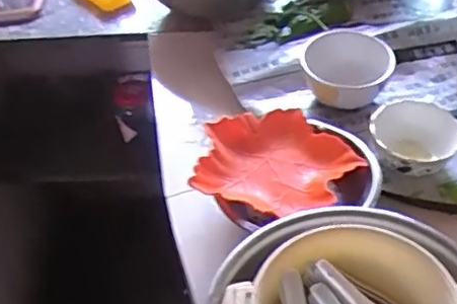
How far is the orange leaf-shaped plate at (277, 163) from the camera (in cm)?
71.7
